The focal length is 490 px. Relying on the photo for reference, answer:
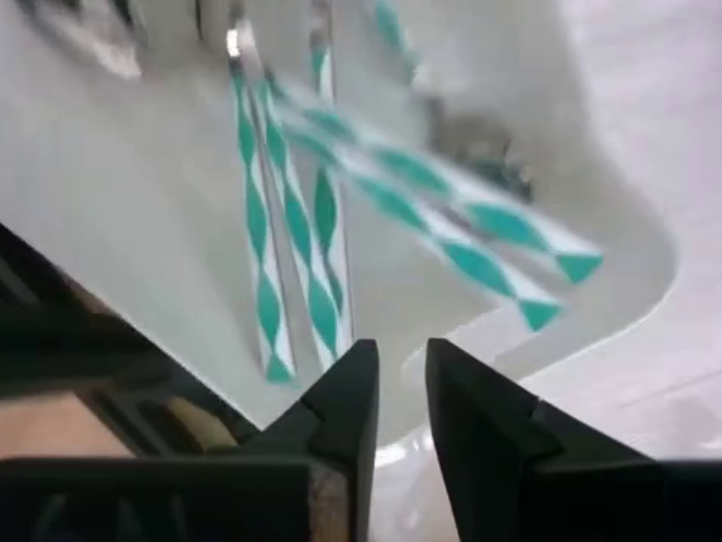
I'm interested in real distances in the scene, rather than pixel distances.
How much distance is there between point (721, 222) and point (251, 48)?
22.8 cm

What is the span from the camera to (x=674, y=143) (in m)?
0.21

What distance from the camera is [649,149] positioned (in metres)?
0.21

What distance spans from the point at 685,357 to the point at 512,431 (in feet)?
0.93

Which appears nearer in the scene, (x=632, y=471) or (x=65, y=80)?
(x=632, y=471)

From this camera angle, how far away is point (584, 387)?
11.34 inches

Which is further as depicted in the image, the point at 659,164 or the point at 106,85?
the point at 659,164

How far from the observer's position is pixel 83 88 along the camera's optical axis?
13.8 cm

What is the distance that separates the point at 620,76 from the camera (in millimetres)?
186

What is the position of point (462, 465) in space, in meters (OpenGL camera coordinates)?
(0.017, -0.033, -0.081)

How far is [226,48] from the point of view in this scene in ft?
0.47

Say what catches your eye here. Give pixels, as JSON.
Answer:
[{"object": "teal-and-white striped utensils", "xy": [297, 256]}]

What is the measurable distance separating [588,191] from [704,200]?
6.4 cm

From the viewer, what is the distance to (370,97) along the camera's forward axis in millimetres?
166

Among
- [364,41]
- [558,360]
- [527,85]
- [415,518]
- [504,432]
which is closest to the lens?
[504,432]

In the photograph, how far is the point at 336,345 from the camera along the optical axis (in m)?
0.19

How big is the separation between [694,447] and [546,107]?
30.0 centimetres

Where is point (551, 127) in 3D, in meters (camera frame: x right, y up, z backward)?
(0.074, 0.056, -0.190)
